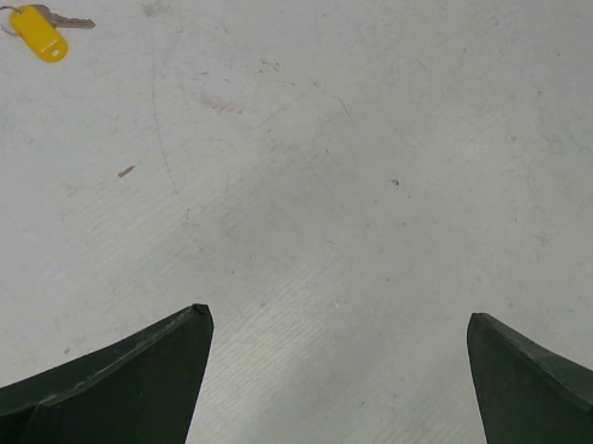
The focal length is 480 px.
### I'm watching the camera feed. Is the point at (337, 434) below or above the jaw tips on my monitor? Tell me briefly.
In the image, the point at (337, 434) is below the jaw tips.

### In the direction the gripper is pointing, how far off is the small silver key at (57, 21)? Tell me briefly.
That'd be 27.2 centimeters.

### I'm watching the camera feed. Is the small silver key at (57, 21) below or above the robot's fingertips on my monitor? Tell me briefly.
The small silver key at (57, 21) appears above the robot's fingertips in the picture.

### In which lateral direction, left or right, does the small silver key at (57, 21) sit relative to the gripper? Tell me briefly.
It's left for the small silver key at (57, 21).

